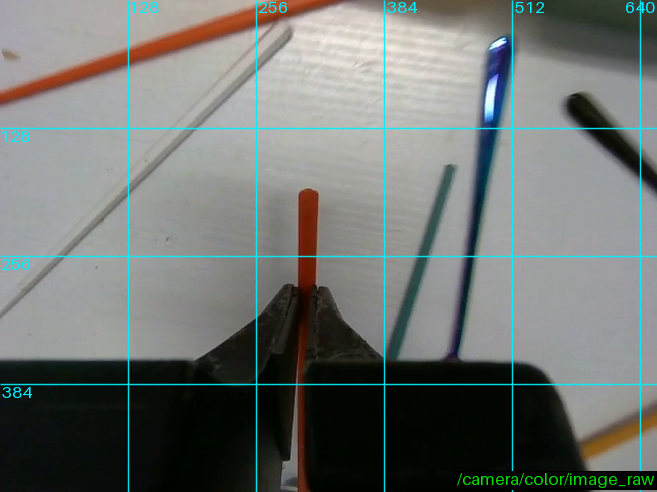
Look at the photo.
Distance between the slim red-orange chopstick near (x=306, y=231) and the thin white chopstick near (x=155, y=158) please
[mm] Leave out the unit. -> 89
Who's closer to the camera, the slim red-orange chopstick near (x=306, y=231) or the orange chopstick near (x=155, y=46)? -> slim red-orange chopstick
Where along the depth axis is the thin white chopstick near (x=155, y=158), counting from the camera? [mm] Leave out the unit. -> 184
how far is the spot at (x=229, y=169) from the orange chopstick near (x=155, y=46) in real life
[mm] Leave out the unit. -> 60
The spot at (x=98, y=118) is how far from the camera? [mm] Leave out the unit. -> 183
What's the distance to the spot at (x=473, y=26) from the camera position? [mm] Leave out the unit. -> 171
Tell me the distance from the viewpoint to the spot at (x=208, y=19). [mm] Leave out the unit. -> 170
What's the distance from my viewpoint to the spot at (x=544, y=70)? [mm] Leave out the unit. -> 176
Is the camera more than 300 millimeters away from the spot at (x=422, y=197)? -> nope
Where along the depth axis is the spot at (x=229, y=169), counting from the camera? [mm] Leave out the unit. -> 189
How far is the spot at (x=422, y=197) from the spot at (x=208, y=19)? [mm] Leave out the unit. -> 123
